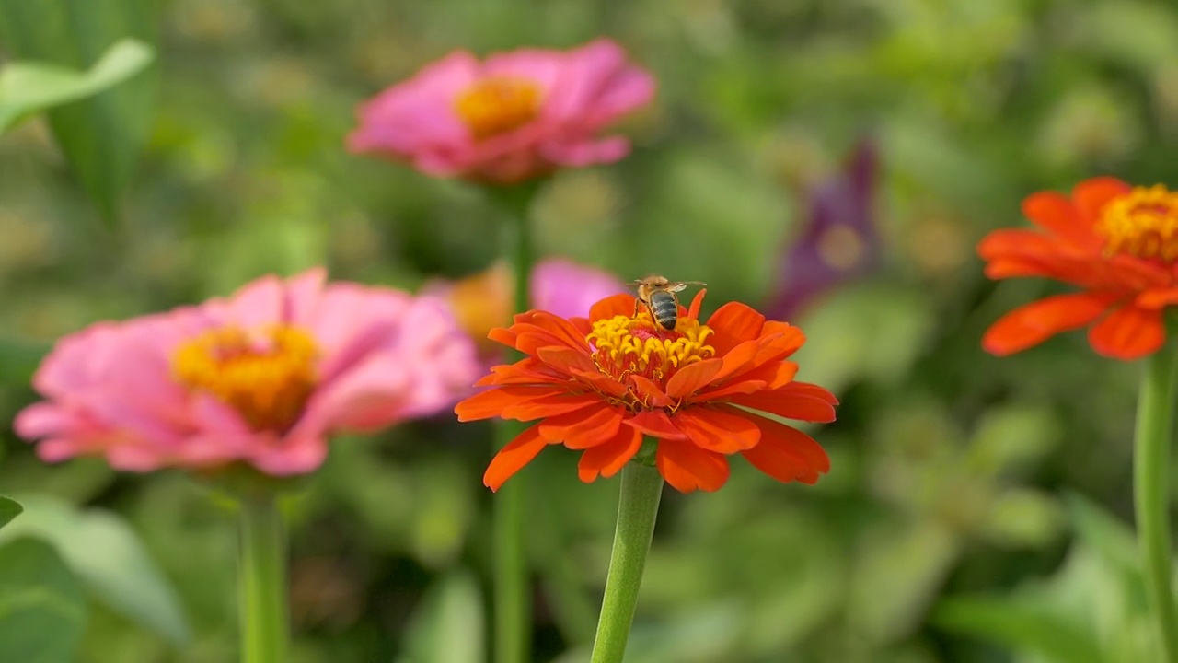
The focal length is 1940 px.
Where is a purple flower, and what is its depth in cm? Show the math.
Position in the image: (831, 238)
Endpoints: (786, 319), (875, 151)
Span in pixels = sqrt((875 - 786)^2 + (319 - 151)^2) = 190 px
Real span: about 5.8 cm
Depth = focal length * real span / span in pixels = 1940 * 5.8 / 190 = 59.2 cm
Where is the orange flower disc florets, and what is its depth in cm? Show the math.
Position in the image: (252, 372)
Endpoints: (172, 355), (315, 384)
Span in pixels = sqrt((315 - 172)^2 + (384 - 355)^2) = 146 px
Real span: about 2.6 cm
Depth = focal length * real span / span in pixels = 1940 * 2.6 / 146 = 34.5 cm
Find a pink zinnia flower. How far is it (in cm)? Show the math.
Position in the image: (248, 376)
Endpoints: (17, 418), (470, 343)
Span in pixels = sqrt((470 - 17)^2 + (418 - 343)^2) = 459 px
Real span: about 8.2 cm
Depth = focal length * real span / span in pixels = 1940 * 8.2 / 459 = 34.7 cm
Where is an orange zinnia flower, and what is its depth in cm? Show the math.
Position in the image: (656, 393)
Endpoints: (479, 382), (837, 403)
Span in pixels = sqrt((837 - 479)^2 + (403 - 382)^2) = 359 px
Real span: about 5.1 cm
Depth = focal length * real span / span in pixels = 1940 * 5.1 / 359 = 27.6 cm
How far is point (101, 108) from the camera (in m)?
0.348
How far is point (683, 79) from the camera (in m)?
0.725
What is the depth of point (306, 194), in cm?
61.0
